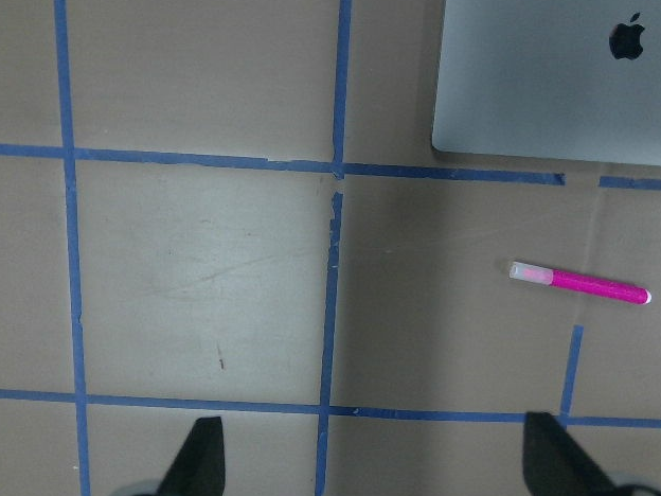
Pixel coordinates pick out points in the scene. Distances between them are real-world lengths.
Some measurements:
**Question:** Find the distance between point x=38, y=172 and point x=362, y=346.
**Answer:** 33.8 cm

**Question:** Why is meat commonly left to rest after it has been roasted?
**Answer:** Resting allows the juices to redistribute, so that less liquid is lost when the meat is carved.

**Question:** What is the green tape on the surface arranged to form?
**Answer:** A grid, but the tape is blue.

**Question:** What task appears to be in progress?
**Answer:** The gripper appears to be approaching the surface, possibly to pick up or move an object, although the exact task is unclear.

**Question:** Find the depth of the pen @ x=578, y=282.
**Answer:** 45.2 cm

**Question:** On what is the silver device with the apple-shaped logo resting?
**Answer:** The silver device is resting on a flat, greyish-brown surface marked with tape.

